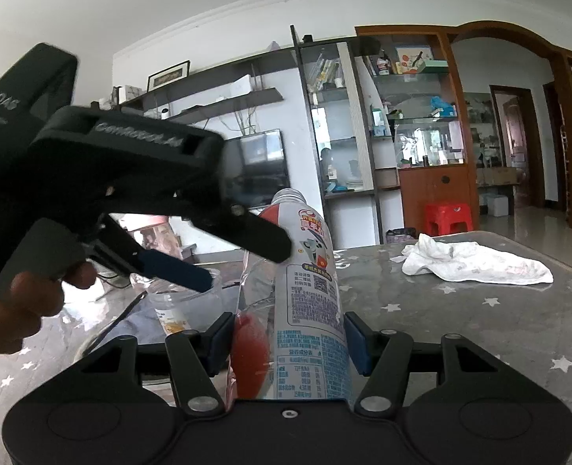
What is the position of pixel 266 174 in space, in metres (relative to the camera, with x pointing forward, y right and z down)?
(2.430, -0.163, -0.484)

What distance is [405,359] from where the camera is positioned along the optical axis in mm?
72

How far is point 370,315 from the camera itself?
1.081 ft

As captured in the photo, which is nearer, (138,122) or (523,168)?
(138,122)

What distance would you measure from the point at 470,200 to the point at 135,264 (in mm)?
2656

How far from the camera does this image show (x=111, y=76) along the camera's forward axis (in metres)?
2.260

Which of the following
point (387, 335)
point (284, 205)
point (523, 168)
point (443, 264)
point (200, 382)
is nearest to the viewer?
point (200, 382)

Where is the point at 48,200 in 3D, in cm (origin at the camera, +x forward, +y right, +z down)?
(10.4, -11.1, -1.6)

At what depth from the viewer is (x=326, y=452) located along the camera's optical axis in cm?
4.1

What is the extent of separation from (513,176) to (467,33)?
233.1 centimetres

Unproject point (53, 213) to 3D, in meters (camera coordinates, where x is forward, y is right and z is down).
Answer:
(0.111, -0.114, -0.011)

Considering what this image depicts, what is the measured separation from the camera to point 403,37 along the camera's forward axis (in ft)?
6.867

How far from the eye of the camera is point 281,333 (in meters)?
0.103

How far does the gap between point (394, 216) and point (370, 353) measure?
240.8 centimetres

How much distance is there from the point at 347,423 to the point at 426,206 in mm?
2532

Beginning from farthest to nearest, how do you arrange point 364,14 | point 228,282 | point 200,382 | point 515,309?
point 364,14 → point 228,282 → point 515,309 → point 200,382

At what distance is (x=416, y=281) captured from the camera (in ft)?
1.313

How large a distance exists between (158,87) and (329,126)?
139.5 centimetres

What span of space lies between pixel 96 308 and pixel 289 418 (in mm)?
587

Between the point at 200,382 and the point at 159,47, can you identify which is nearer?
the point at 200,382

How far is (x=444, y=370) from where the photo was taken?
6.4cm

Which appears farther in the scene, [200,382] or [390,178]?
[390,178]

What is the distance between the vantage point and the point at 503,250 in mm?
445
